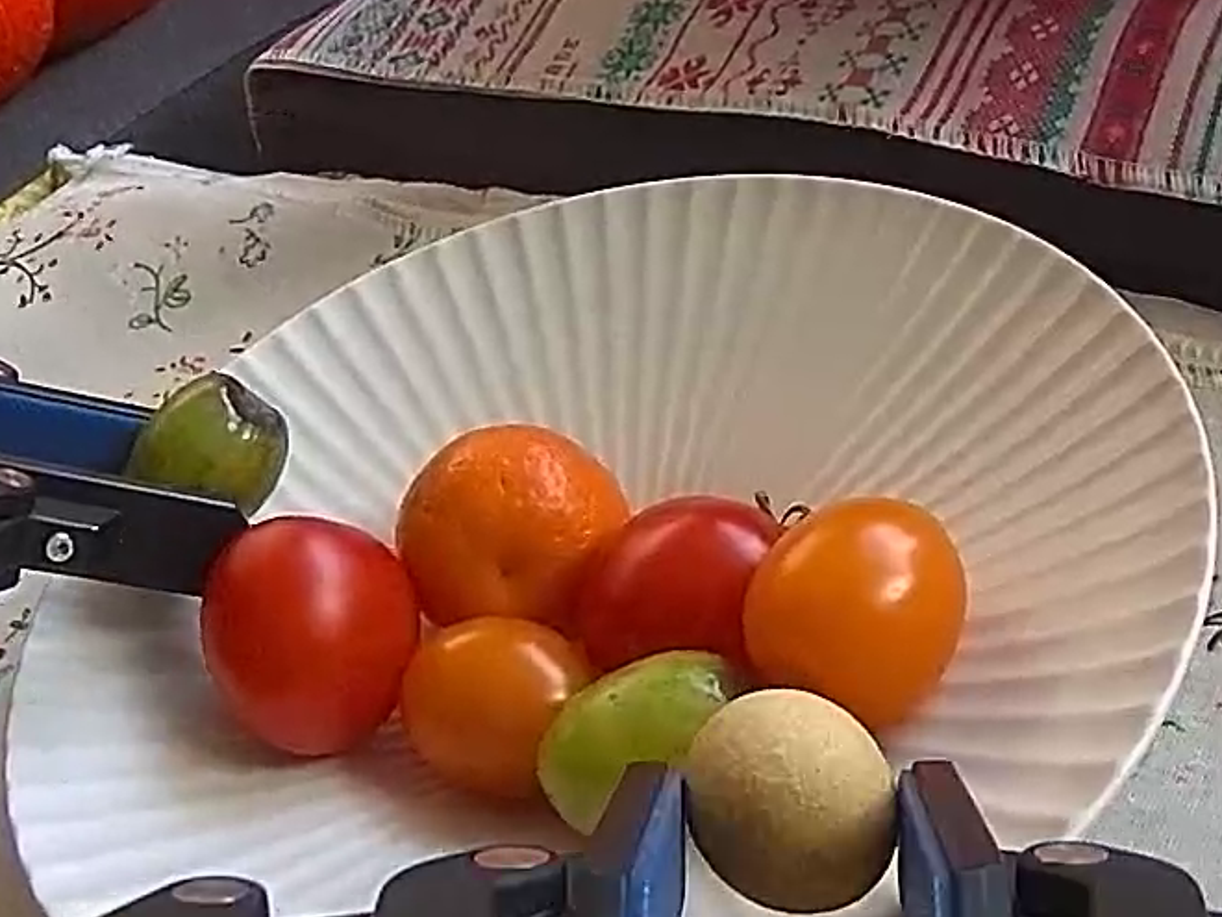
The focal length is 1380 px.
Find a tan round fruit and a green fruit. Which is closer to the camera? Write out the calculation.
Tan round fruit: at (793, 812), depth: about 14.0 cm
Green fruit: at (637, 712), depth: about 20.1 cm
Depths: 14.0 < 20.1
Answer: tan round fruit
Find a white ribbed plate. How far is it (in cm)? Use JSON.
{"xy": [793, 336], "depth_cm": 28.2}
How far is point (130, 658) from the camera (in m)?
0.24
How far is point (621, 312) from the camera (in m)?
0.30
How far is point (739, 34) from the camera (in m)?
0.36
